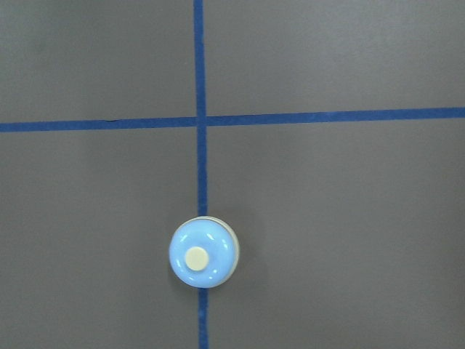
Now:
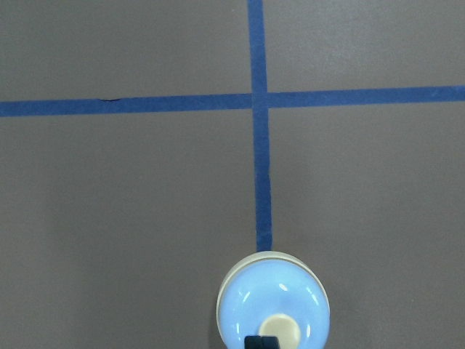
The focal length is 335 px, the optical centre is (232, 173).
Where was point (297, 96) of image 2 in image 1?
[225, 118]
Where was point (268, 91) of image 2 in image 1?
[206, 115]
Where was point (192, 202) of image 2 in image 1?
[158, 184]
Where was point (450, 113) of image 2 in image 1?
[323, 130]
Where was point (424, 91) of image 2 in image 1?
[306, 115]
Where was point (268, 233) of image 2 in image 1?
[205, 204]
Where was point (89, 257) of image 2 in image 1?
[97, 217]
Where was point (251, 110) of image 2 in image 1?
[195, 127]
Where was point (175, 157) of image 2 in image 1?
[149, 156]
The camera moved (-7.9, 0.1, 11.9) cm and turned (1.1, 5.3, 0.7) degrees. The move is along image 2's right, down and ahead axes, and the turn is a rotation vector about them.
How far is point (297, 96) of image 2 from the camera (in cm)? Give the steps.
Match in image 1: (225, 118)
Lens distortion: small
Corrected for the turn = (225, 118) rotated by (-1.1, -5.3, -0.7) degrees = (193, 125)
Parallax in x = 193 − 297 = -104 px
Pixels from centre = 193 − 232 = -39 px
Depth = (focal length × move right − pixels from centre × move ahead) ÷ parallax = (335 × (-7.9) − (-39) × 11.9) ÷ (-104) = (-2646.5 − (-464.1)) ÷ (-104) = -2182.4 ÷ (-104) = 21.0 cm
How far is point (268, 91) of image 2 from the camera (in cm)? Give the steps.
Match in image 1: (206, 115)
Lens distortion: small
Corrected for the turn = (206, 115) rotated by (-1.1, -5.3, -0.7) degrees = (174, 121)
Parallax in x = 174 − 268 = -94 px
Pixels from centre = 174 − 232 = -58 px
Depth = (focal length × move right − pixels from centre × move ahead) ÷ parallax = (335 × (-7.9) − (-58) × 11.9) ÷ (-94) = (-2646.5 − (-690.2)) ÷ (-94) = -1956.3 ÷ (-94) = 20.8 cm
